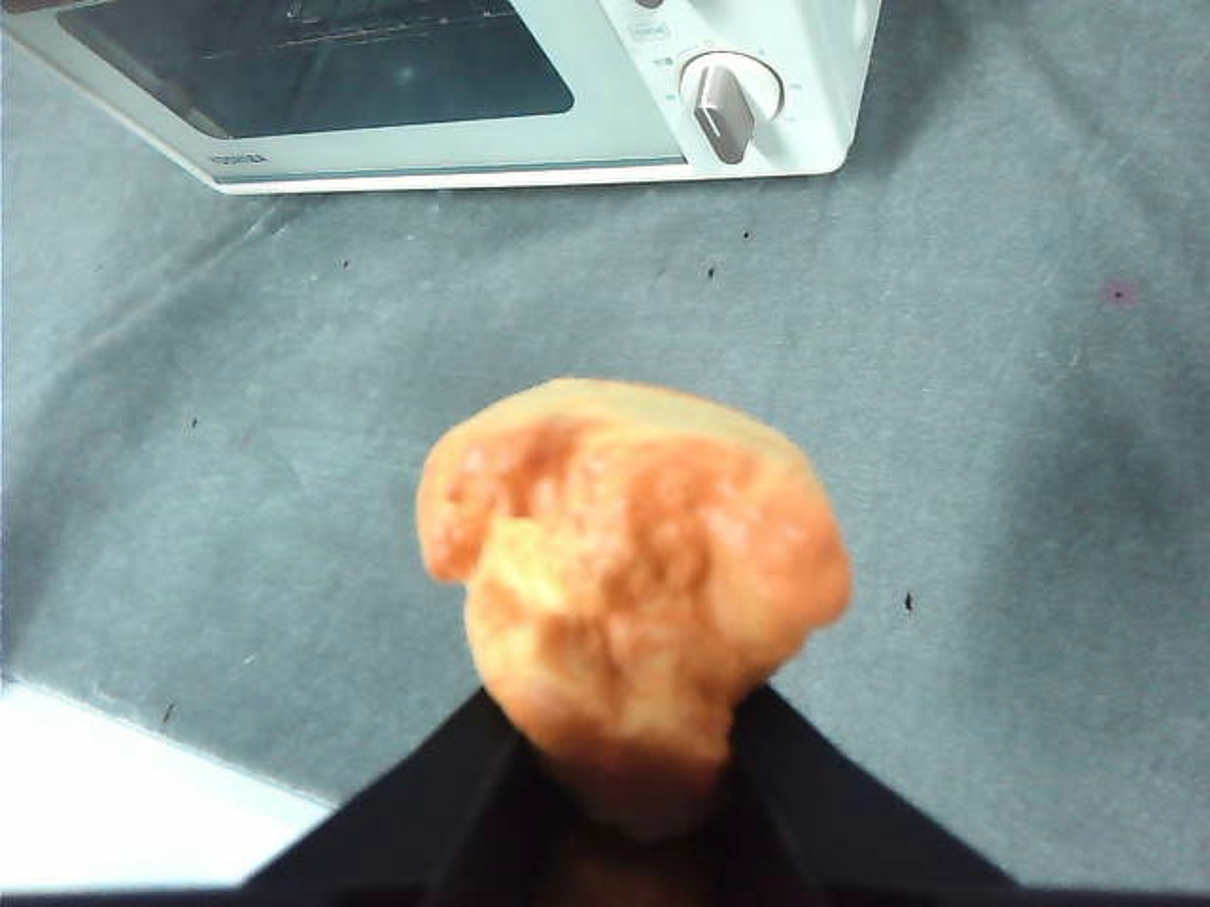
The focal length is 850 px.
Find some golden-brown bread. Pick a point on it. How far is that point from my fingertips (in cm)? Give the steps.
Where the fingertips would meet: at (627, 655), depth ≈ 12.3 cm
Golden-brown bread: at (634, 577), depth ≈ 8.3 cm
Forward = object depth - fingertip depth = 8.3 - 12.3 = -4.0 cm
Right of the fingertips ≈ 0.0 cm
Down from the fingertips ≈ -1.7 cm
Total distance = √(forward² + right² + down²) = √((-4.0)² + 0.0² + (-1.7)²) = 4.3 cm
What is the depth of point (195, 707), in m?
0.412
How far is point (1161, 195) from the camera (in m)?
0.305
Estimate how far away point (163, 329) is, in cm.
51.8
